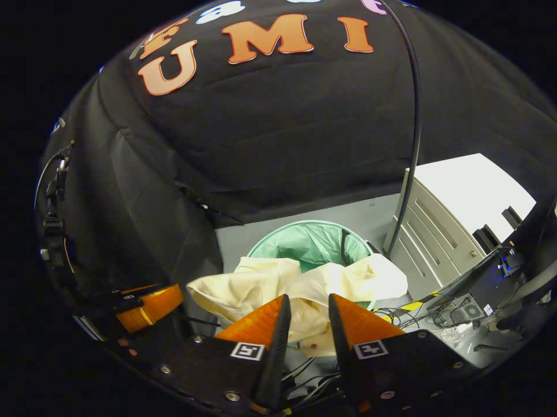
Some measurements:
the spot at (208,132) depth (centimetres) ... 73
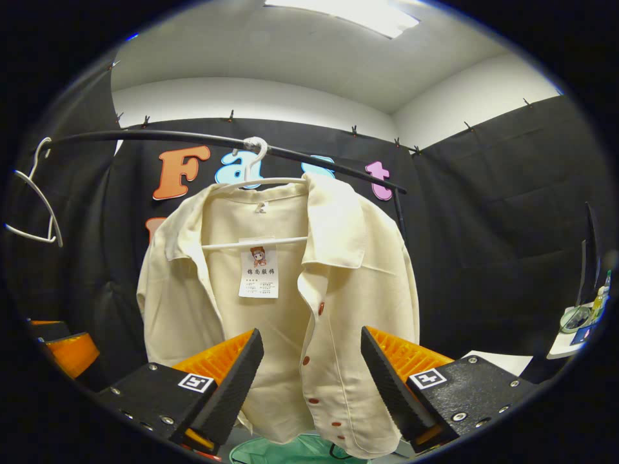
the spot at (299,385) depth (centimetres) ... 23
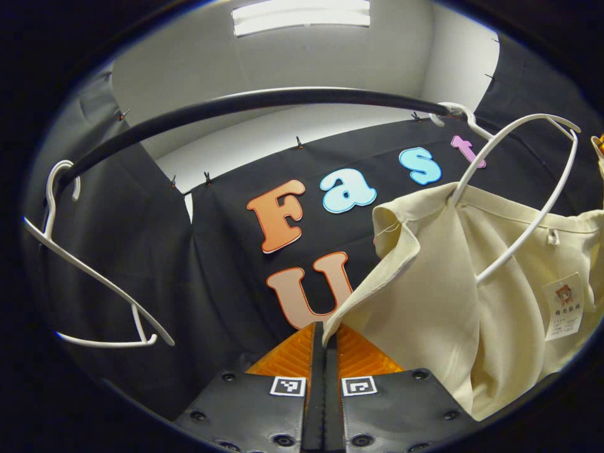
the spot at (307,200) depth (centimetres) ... 85
